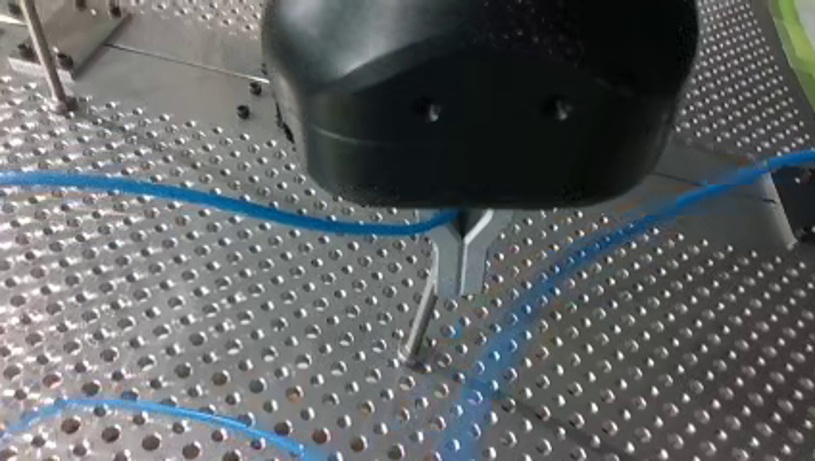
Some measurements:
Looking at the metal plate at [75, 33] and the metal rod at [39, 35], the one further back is the metal plate.
